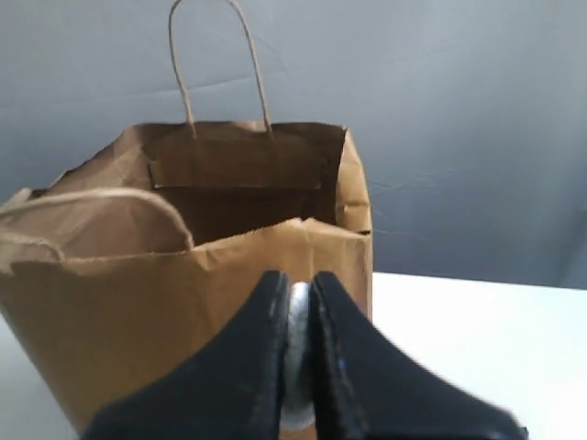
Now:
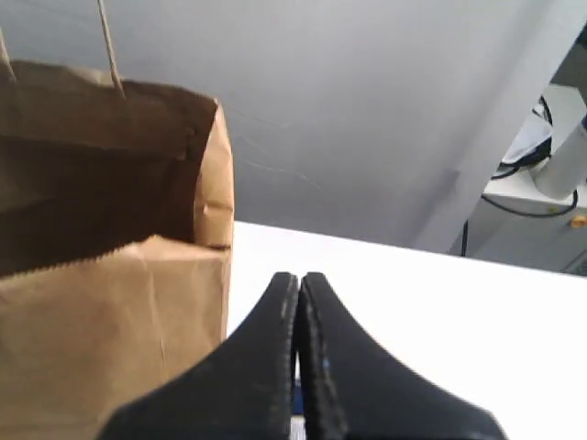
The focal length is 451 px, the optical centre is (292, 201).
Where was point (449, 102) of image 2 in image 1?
[567, 137]
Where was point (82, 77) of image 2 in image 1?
[242, 128]
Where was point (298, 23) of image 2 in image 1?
[402, 87]
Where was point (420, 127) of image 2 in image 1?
[540, 167]
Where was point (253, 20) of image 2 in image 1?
[362, 92]
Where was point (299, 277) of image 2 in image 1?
[432, 311]
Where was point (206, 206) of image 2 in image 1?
[346, 206]
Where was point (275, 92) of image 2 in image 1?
[387, 152]
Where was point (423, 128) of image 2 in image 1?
[543, 168]
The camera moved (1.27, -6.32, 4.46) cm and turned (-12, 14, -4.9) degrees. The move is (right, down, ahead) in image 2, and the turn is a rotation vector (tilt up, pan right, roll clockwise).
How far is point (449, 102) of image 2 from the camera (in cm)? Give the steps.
Same point in image 1: (567, 137)
Lens distortion: small
Corrected for the turn = (567, 137) rotated by (12, -14, 4.9) degrees = (449, 67)
Disparity in y = 67 - 102 = -35 px
Pixels from centre = 67 - 201 = -134 px
Depth = (focal length * move down - pixels from centre * move ahead) / disparity = (451 * (-6.32) - (-134) * 4.46) / (-35) = (-2850.32 - (-597.64)) / (-35) = -2252.68 / (-35) = 64.4 cm
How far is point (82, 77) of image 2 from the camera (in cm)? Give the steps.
Same point in image 1: (242, 128)
Lens distortion: small
Corrected for the turn = (242, 128) rotated by (12, -14, 4.9) degrees = (130, 8)
Disparity in y = 8 - 77 = -69 px
Pixels from centre = 8 - 201 = -193 px
Depth = (focal length * move down - pixels from centre * move ahead) / disparity = (451 * (-6.32) - (-193) * 4.46) / (-69) = (-2850.32 - (-860.78)) / (-69) = -1989.54 / (-69) = 28.8 cm
